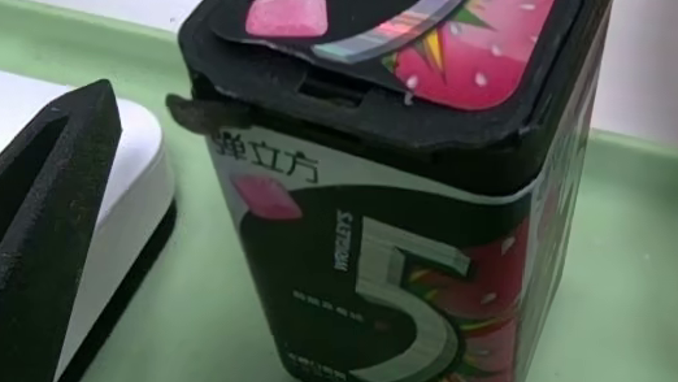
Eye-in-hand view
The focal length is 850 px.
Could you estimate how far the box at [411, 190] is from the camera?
Roughly 8.8 cm from the viewpoint.
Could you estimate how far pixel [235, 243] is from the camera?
Roughly 17.4 cm from the viewpoint.
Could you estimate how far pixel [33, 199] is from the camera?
Roughly 10.0 cm from the viewpoint.
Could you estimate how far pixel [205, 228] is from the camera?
Roughly 17.7 cm from the viewpoint.
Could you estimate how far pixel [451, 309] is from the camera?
Roughly 10.3 cm from the viewpoint.
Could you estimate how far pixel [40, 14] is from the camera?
Roughly 21.6 cm from the viewpoint.
